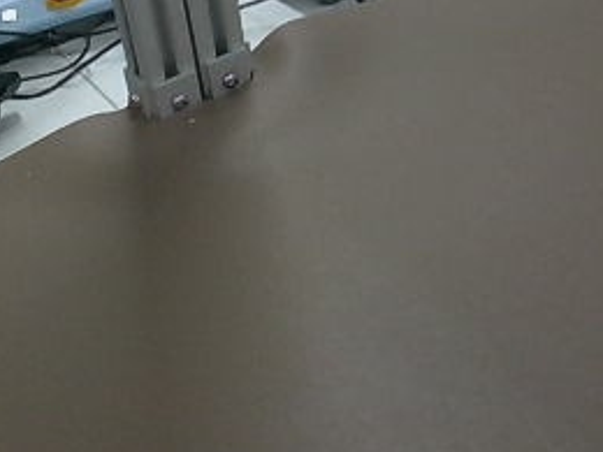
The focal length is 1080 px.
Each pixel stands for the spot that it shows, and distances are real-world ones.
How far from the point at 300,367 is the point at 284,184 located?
0.384 feet

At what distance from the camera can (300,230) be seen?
50.7 centimetres

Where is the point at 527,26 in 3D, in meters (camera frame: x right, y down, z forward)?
(0.125, -0.112, 0.619)

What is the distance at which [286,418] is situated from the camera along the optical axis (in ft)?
1.40

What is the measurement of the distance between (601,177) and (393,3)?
0.638 feet

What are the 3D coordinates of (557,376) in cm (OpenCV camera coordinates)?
(9.5, 5.6, 43.2)

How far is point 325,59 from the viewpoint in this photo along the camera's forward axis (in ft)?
2.02

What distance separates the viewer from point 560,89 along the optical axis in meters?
0.57

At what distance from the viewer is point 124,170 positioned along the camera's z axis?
1.818 feet

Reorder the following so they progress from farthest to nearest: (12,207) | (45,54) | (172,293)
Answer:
1. (45,54)
2. (12,207)
3. (172,293)

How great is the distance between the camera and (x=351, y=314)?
466 mm

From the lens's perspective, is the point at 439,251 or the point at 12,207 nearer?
the point at 439,251

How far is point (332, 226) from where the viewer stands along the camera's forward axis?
0.51 meters

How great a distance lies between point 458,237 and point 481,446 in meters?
0.11

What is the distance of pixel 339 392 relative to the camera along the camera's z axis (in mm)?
434

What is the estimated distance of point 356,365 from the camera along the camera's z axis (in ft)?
1.46

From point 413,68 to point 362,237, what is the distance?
0.14 metres

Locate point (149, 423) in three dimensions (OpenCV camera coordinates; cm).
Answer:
(-6.0, 7.8, 43.1)

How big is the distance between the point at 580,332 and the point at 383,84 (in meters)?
0.19

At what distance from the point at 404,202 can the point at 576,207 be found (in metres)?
0.07

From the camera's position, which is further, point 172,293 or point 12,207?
point 12,207

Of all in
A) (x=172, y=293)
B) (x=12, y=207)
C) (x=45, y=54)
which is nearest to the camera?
(x=172, y=293)
